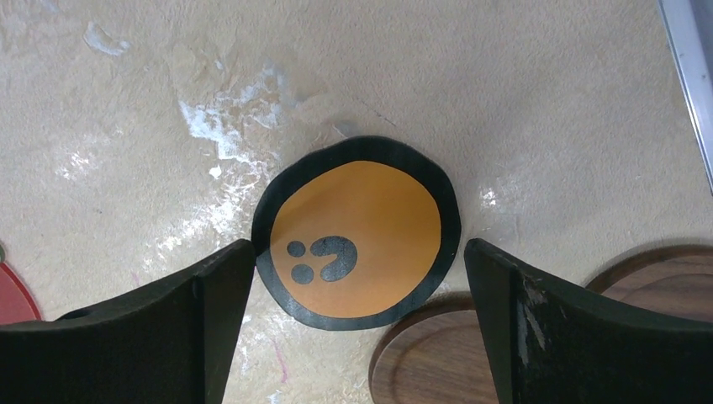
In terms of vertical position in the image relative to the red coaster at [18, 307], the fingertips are further up.
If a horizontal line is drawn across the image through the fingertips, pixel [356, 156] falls above it.
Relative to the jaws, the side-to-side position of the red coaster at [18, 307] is 159 mm left.
